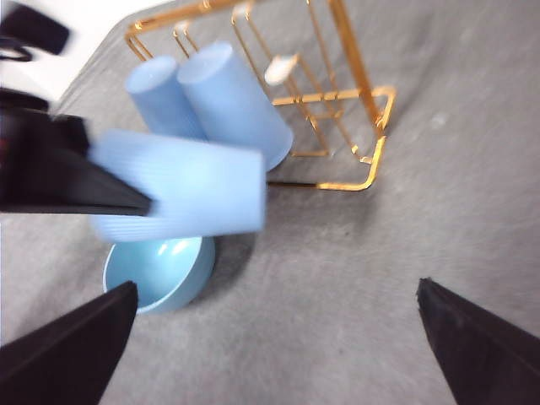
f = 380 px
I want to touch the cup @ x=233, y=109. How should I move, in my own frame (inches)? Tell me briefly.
Go 1.5 inches to the left, 1.0 inches up and 9.4 inches forward.
